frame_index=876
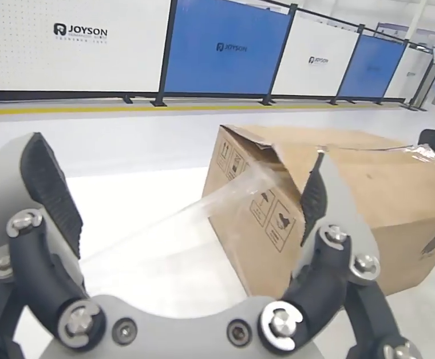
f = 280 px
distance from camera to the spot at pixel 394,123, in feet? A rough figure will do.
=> about 14 feet
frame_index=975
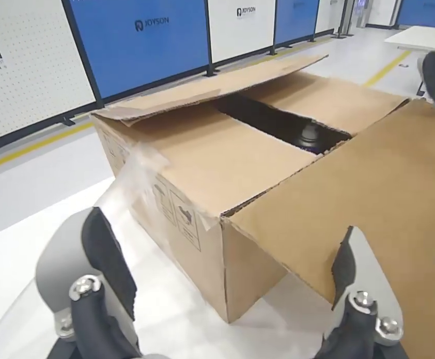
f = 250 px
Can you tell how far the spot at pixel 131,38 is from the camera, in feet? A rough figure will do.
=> about 8 feet
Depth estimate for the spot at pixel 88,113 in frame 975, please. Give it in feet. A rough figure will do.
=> about 8 feet
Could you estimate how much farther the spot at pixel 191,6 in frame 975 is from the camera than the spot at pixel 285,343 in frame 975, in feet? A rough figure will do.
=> about 9 feet
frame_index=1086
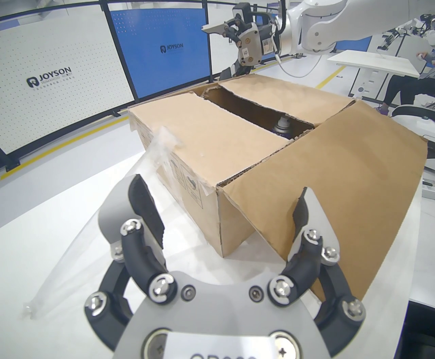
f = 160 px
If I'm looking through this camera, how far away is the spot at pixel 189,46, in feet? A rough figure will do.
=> about 8 feet
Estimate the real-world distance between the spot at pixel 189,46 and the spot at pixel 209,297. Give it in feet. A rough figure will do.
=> about 10 feet
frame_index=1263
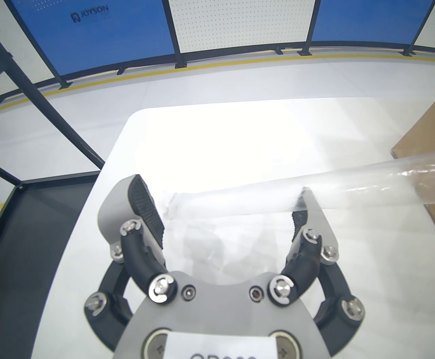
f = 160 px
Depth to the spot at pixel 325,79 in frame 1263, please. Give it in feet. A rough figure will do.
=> about 5 feet
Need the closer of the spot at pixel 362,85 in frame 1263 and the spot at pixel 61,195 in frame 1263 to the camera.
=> the spot at pixel 61,195 in frame 1263
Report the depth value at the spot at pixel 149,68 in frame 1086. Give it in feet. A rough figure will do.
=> about 7 feet
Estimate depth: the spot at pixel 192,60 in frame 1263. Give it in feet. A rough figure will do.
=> about 6 feet
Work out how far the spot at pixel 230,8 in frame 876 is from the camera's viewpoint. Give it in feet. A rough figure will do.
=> about 8 feet
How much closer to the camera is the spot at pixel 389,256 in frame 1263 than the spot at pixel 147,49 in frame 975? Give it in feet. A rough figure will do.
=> 8 feet
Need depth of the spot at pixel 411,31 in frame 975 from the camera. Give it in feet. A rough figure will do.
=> about 5 feet
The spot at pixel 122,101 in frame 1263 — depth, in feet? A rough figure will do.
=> about 5 feet
